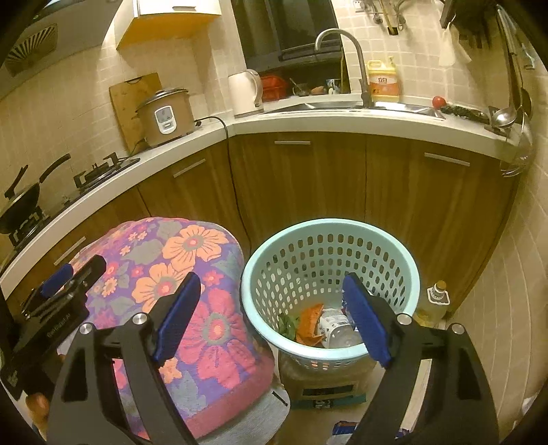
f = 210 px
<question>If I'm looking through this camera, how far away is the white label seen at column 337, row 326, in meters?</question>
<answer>Around 0.315 m</answer>
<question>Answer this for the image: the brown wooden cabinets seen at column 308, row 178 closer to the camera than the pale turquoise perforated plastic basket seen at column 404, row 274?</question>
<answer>No</answer>
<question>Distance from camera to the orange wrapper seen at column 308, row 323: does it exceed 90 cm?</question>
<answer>No</answer>
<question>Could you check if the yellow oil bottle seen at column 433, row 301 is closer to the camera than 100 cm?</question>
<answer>Yes</answer>
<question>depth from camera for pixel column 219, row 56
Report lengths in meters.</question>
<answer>Around 0.976 m</answer>
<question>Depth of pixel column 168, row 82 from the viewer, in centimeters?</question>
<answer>Around 95.8 cm</answer>
